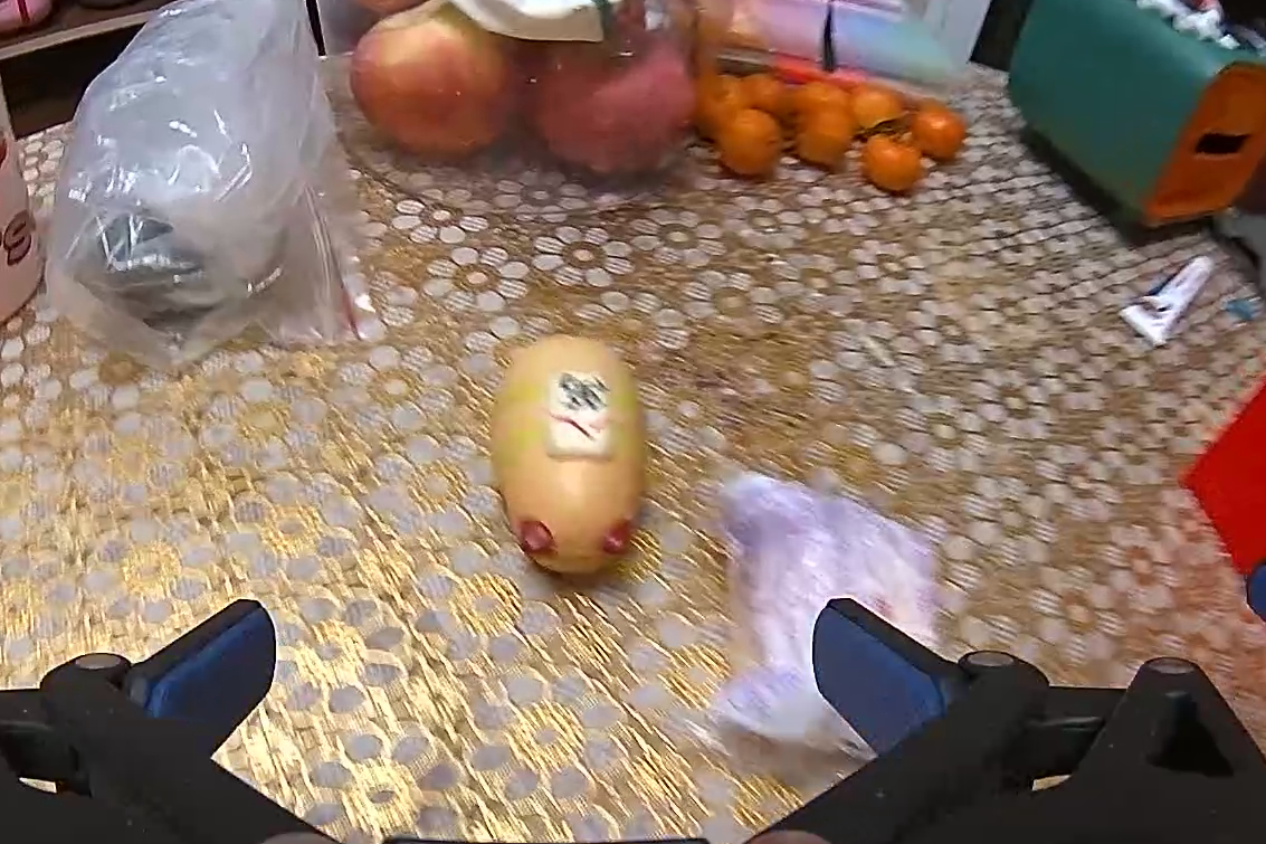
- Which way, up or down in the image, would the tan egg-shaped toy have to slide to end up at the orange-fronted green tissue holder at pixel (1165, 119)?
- up
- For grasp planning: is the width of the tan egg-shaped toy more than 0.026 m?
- yes
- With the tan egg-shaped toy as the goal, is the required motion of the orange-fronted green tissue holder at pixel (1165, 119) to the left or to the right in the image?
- left
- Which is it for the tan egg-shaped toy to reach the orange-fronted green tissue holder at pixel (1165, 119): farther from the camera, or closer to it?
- farther
